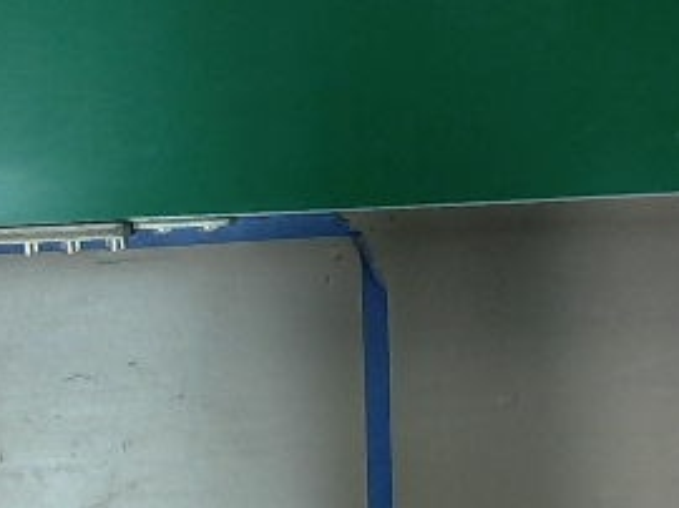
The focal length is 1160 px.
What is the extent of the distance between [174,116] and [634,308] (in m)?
0.204

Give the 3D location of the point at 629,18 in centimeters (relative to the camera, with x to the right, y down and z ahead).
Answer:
(9.4, -7.6, 38.9)

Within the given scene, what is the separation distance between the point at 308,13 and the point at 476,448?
0.635 feet

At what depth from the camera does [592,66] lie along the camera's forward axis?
390 mm

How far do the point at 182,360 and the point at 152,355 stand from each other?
0.012 m

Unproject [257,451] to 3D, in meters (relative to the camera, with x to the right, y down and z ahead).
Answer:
(-0.033, 0.081, 0.470)

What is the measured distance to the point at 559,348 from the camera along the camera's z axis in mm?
472

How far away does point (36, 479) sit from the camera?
1.529ft

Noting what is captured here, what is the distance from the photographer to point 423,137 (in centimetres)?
39.0

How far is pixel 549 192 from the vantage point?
39.4 cm

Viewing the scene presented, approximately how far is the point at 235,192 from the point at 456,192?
0.241 ft

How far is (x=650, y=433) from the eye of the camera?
18.78 inches

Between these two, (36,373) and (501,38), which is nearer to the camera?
(501,38)

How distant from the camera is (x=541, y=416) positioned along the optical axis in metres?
0.474

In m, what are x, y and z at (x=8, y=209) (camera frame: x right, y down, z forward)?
(-0.110, -0.015, 0.383)

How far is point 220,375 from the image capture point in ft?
1.527

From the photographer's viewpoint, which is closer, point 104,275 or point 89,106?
point 89,106

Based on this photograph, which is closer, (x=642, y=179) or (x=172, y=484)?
(x=642, y=179)

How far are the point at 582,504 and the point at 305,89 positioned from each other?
0.702 feet

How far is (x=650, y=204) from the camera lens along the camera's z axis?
46.7 cm

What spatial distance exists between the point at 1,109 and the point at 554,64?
0.181 metres
